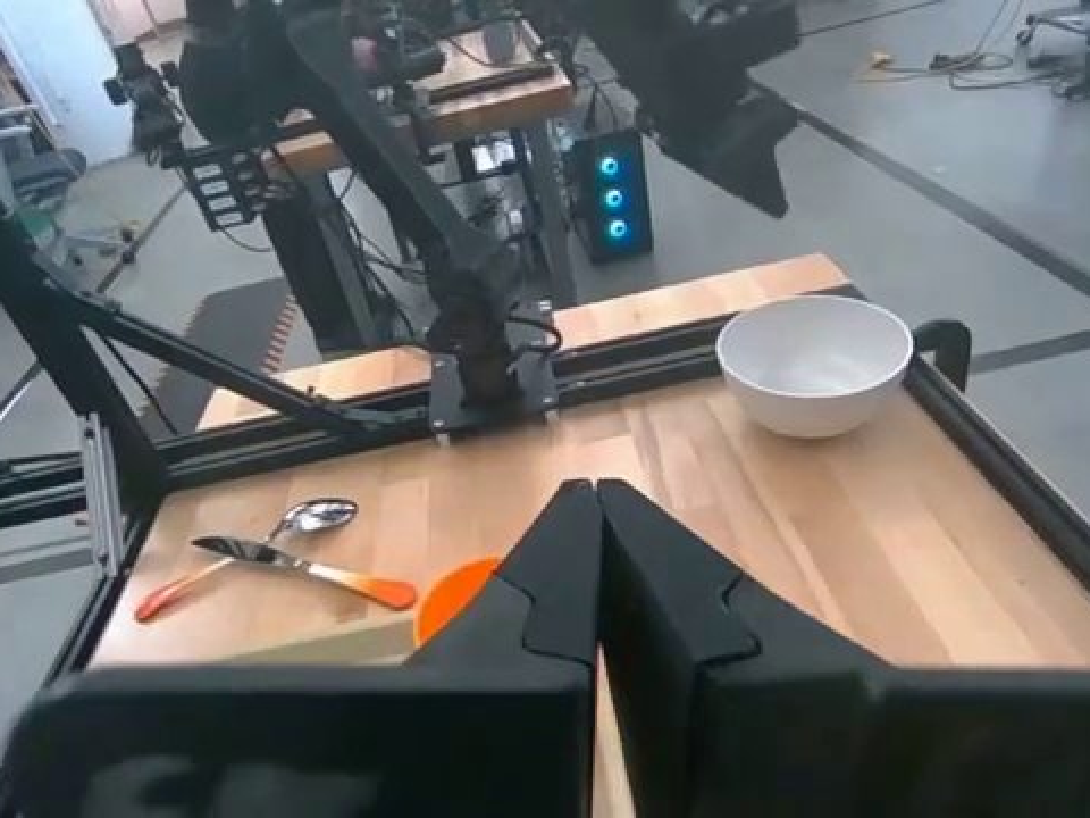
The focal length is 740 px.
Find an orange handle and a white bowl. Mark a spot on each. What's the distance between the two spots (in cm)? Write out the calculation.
Orange handle: pixel (166, 594), depth ≈ 62.3 cm
White bowl: pixel (811, 351), depth ≈ 64.9 cm
Difference across the image ≈ 59.7 cm
Depth difference = 64.9 − 62.3 = 2.6 cm
Distance = √(difference across the image² + depth difference²) = √(59.7² + 2.6²) = 59.8 cm
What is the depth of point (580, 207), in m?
2.865
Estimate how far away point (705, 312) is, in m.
0.809
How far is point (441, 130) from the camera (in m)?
1.827
